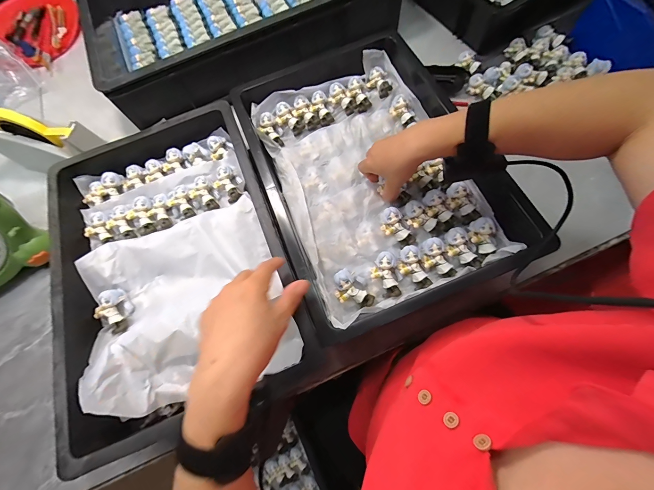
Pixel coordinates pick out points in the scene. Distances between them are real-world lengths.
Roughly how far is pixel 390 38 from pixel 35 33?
0.844 m

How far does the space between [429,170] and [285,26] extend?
1.185ft

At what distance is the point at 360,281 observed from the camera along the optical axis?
15.77 inches

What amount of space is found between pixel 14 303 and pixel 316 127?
603mm

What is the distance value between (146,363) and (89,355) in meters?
0.076

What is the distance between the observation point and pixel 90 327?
38.6 centimetres

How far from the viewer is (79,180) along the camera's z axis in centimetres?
45.4

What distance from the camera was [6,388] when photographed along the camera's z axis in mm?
429

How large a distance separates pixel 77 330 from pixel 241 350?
0.990 ft

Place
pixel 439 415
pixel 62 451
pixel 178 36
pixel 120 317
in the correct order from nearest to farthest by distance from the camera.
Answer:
1. pixel 439 415
2. pixel 62 451
3. pixel 120 317
4. pixel 178 36

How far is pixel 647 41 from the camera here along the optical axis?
410mm

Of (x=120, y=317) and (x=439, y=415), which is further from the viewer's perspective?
(x=120, y=317)

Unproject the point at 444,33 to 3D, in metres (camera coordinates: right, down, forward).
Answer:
(0.240, -0.434, 0.570)

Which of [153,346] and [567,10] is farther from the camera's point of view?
[567,10]

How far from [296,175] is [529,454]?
16.54 inches

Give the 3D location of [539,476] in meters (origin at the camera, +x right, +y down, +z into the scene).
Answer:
(0.132, 0.144, 0.173)

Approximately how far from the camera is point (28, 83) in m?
0.603

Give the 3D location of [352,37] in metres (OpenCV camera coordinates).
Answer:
(0.051, -0.422, 0.566)

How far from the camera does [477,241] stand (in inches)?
15.23

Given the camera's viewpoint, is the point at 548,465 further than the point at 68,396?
No

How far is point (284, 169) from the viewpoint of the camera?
1.568ft

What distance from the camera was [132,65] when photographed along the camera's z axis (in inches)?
23.07

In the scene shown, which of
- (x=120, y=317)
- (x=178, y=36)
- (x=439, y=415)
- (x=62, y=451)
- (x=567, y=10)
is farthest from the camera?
(x=178, y=36)
